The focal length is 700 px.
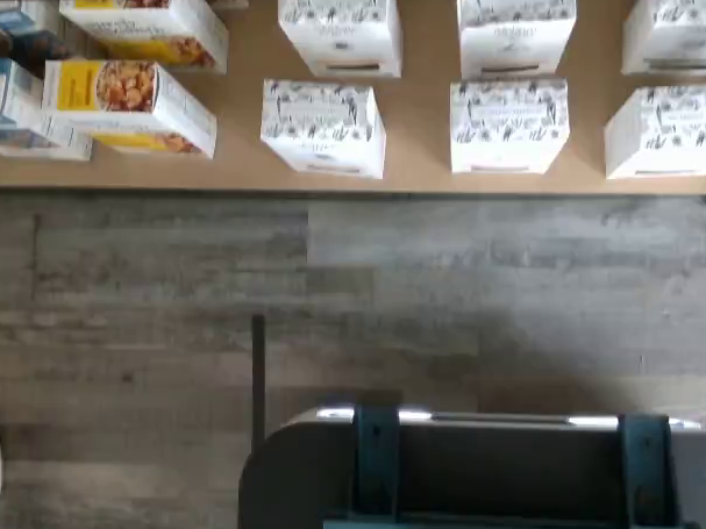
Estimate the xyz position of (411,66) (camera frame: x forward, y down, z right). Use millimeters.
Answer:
(945, -265, 78)

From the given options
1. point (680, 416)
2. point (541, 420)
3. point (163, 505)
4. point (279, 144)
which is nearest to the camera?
point (541, 420)

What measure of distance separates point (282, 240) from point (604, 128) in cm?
46.5

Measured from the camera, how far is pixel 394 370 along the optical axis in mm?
989

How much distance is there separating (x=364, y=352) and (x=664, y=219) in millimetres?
449

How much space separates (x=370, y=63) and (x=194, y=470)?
0.622 meters

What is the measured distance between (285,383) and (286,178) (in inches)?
11.55

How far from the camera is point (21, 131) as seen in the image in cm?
86.8

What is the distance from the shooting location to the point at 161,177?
0.987m

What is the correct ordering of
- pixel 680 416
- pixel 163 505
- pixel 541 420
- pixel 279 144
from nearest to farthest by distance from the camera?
pixel 541 420 → pixel 279 144 → pixel 680 416 → pixel 163 505

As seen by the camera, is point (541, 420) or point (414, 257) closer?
point (541, 420)

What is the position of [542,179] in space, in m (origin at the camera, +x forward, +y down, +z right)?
(0.913, -0.110, 0.247)

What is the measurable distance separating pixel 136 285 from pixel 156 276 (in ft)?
0.110

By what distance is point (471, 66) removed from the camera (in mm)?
870

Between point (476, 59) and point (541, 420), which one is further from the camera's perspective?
point (476, 59)

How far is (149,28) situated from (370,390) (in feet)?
1.803

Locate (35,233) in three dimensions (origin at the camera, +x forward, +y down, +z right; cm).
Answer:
(108.6, -4.8, -48.4)

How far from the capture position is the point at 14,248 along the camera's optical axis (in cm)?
108.9

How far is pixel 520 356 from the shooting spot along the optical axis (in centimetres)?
96.4

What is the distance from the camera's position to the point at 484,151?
2.582ft

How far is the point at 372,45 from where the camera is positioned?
33.04 inches

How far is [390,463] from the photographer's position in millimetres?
625
